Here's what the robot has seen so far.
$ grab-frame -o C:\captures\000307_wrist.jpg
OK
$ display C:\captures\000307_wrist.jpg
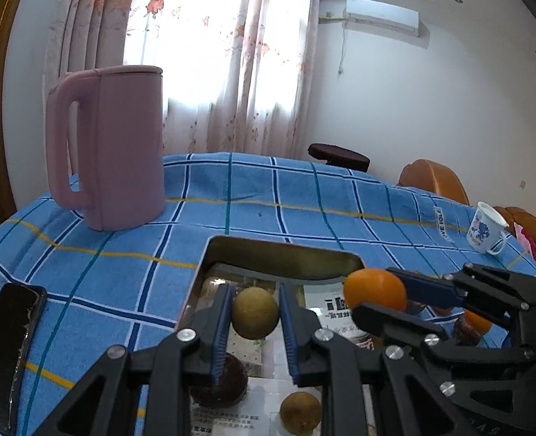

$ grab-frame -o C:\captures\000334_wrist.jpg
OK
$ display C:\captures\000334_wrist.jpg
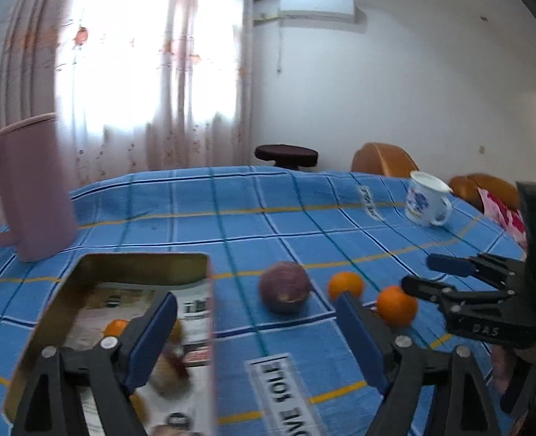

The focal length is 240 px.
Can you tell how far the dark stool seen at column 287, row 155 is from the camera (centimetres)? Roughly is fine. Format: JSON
{"estimate_cm": 204}
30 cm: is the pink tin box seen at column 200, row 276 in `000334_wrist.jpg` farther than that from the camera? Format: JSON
{"estimate": false}
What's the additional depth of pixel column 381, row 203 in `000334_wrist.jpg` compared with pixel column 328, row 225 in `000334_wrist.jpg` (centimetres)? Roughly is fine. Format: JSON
{"estimate_cm": 9}
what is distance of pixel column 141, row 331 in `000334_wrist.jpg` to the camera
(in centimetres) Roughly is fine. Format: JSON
{"estimate_cm": 7}
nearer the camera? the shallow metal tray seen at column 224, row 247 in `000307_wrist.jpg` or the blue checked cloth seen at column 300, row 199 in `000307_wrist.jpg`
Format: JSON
{"estimate": "shallow metal tray"}
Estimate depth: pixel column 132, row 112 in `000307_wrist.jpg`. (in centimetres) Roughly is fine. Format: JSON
{"estimate_cm": 23}
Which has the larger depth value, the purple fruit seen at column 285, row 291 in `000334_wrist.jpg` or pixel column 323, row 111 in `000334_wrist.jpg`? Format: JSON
{"estimate": "pixel column 323, row 111 in `000334_wrist.jpg`"}
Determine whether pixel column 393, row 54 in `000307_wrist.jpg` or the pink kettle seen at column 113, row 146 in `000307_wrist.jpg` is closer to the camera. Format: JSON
{"estimate": "pink kettle seen at column 113, row 146 in `000307_wrist.jpg`"}
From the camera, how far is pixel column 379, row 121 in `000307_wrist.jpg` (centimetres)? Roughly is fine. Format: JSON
{"estimate_cm": 217}
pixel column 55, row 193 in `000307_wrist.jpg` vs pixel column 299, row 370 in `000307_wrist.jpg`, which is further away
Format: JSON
{"estimate": "pixel column 55, row 193 in `000307_wrist.jpg`"}
